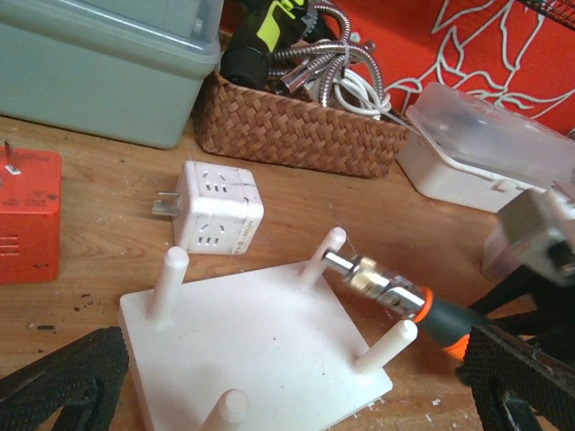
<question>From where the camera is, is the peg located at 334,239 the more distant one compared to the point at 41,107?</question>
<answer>nope</answer>
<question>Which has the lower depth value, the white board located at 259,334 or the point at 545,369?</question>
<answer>the point at 545,369</answer>
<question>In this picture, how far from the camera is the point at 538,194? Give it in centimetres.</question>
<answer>around 18.8 cm</answer>
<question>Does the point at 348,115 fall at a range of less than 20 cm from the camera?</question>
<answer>nope</answer>
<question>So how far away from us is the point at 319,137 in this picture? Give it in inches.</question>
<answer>around 16.4 in</answer>
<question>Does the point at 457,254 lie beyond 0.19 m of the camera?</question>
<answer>yep</answer>
